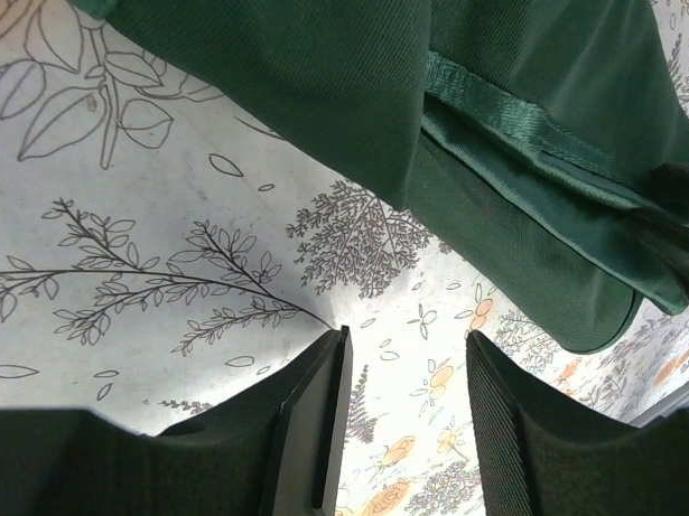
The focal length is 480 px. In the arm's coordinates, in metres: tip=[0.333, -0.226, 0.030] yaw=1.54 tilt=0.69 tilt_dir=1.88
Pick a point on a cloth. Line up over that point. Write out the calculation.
Cloth: at (62, 125)
Going straight down, the gripper lands at: (372, 304)
Offset right in the picture ≈ -0.062 m
Offset up in the picture ≈ 0.075 m
Picture right, in the arm's axes = (cos(yaw), sin(yaw)) = (cos(1.54), sin(1.54)) = (0.031, 1.000)
Picture up, in the arm's axes = (-sin(yaw), cos(yaw)) = (-1.000, 0.031)
Move = offset right · picture right + offset up · picture up = -0.062 · (0.031, 1.000) + 0.075 · (-1.000, 0.031) = (-0.077, -0.060) m
Target = tip + move = (0.333, -0.226) + (-0.077, -0.060) = (0.256, -0.286) m
Distance to move = √((-0.077)² + (-0.060)²) = 0.098 m
Lined up already (within 0.02 m)? 0.098 ≥ 0.02, so no
